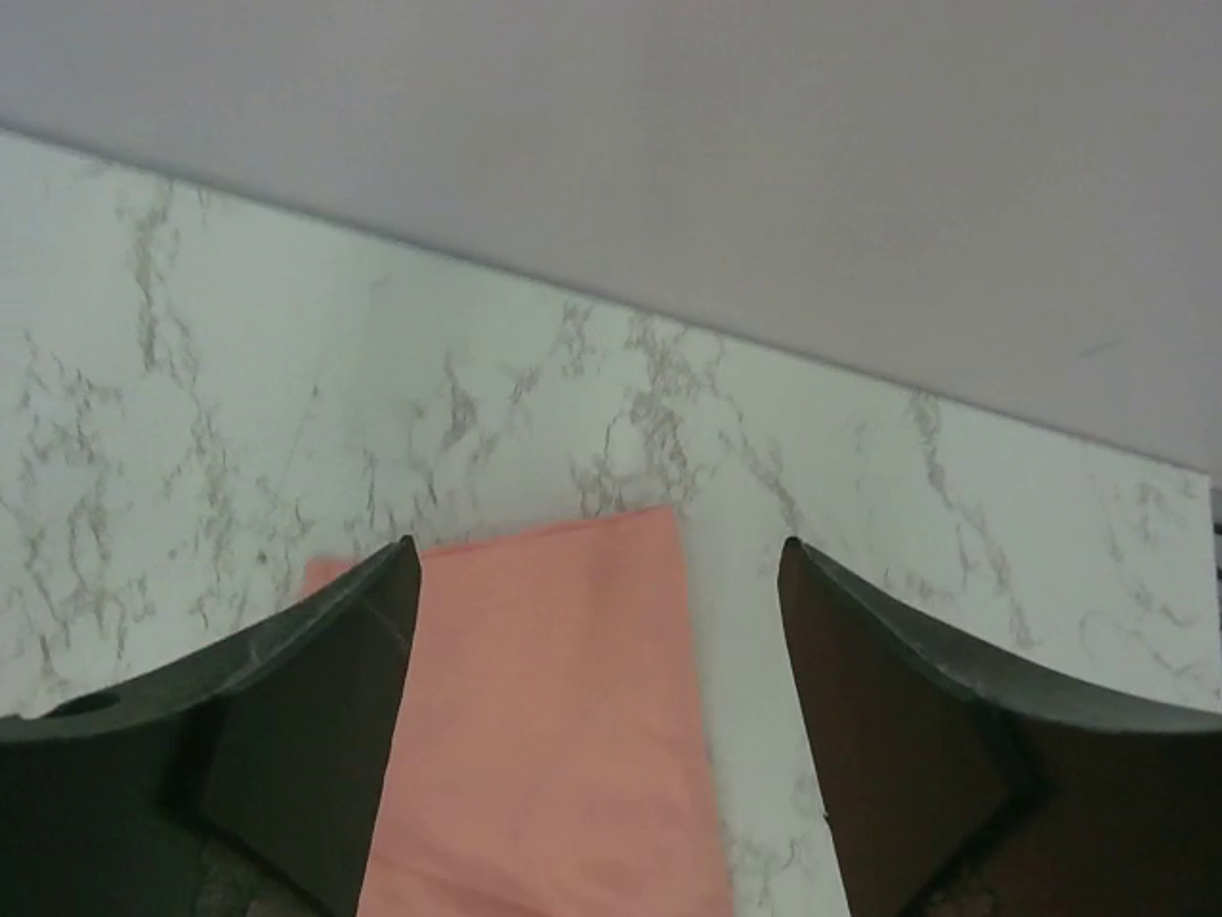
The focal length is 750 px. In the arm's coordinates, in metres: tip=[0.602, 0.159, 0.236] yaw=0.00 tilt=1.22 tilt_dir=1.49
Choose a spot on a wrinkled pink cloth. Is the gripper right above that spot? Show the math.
Wrinkled pink cloth: at (548, 788)
Spot straight below the gripper: (508, 658)
Gap right in the image ≈ 0.020 m
Gap up in the image ≈ -0.056 m
Image right, in the arm's axes = (cos(yaw), sin(yaw)) = (cos(0.00), sin(0.00)) = (1.000, 0.000)
Image up, in the arm's axes = (-sin(yaw), cos(yaw)) = (0.000, 1.000)
Move = gap right * image right + gap up * image up = 0.020 * (1.000, 0.000) + (-0.056) * (0.000, 1.000) = (0.020, -0.056) m
Target = tip + move = (0.602, 0.159) + (0.020, -0.056) = (0.622, 0.103) m
Length of the move = sqrt(0.020^2 + (-0.056)^2) = 0.059 m
Lined up (within 0.02 m)? 0.059 >= 0.02, so no
